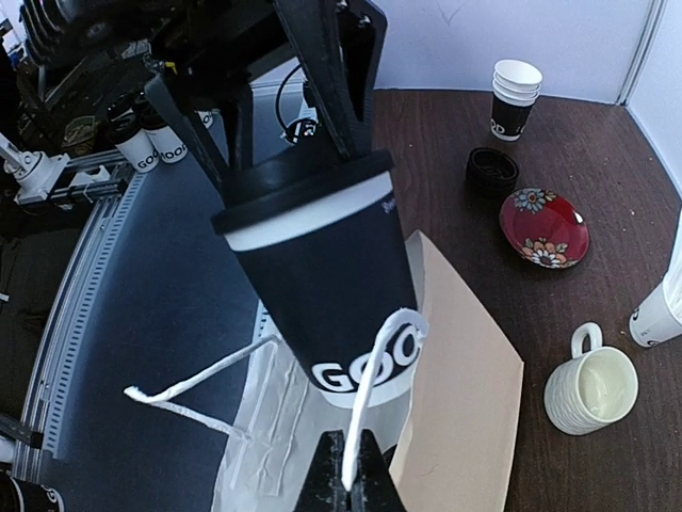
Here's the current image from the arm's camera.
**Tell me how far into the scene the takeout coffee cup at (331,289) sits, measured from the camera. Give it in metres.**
0.138 metres.

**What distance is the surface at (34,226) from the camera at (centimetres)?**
72.6 centimetres.

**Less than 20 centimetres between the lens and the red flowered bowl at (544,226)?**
No.

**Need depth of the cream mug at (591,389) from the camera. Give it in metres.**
0.382 metres.

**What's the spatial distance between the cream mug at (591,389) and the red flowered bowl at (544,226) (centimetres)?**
26.6 centimetres.

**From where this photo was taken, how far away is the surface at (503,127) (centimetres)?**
62.3 centimetres.

